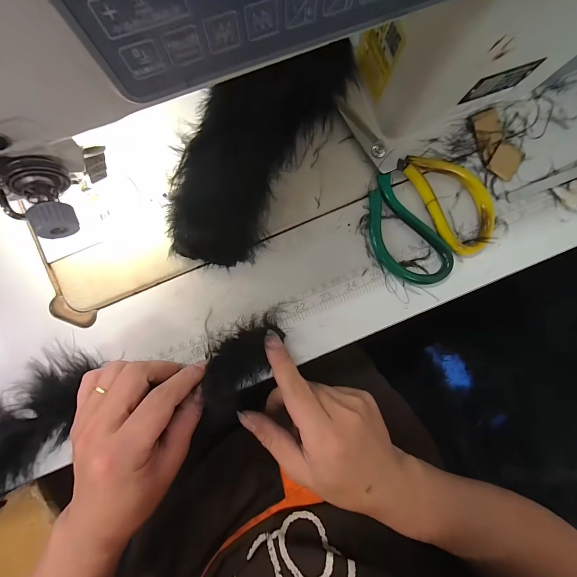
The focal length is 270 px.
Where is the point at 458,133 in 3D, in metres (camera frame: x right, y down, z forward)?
(0.160, -0.146, 0.258)

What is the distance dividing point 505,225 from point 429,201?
0.078 meters

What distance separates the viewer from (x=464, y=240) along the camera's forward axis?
0.841ft

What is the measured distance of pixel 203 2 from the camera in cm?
8.3

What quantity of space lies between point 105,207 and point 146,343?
0.127 m

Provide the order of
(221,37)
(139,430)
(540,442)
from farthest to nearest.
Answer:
(540,442) → (139,430) → (221,37)

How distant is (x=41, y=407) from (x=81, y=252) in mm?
139

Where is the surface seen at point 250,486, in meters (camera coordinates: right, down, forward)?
(-0.048, 0.249, 0.345)

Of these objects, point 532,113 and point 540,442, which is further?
point 540,442

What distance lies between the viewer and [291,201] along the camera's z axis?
251 mm

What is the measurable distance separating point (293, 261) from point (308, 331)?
0.217 feet

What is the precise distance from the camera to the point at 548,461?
1.733 feet

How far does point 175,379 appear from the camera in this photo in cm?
21.3

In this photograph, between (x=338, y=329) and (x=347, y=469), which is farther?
(x=338, y=329)

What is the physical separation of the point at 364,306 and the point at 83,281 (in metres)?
0.256

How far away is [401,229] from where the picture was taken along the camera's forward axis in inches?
10.02

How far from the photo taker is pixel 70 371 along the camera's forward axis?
0.800 feet

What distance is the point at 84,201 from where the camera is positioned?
0.239 m

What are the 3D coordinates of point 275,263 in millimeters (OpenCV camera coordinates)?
(-12, -23, 251)

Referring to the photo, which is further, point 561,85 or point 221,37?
point 561,85

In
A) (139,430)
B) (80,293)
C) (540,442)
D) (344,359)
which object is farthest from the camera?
(540,442)

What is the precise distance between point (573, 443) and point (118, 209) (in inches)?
32.02

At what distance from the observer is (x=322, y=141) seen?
0.255 m
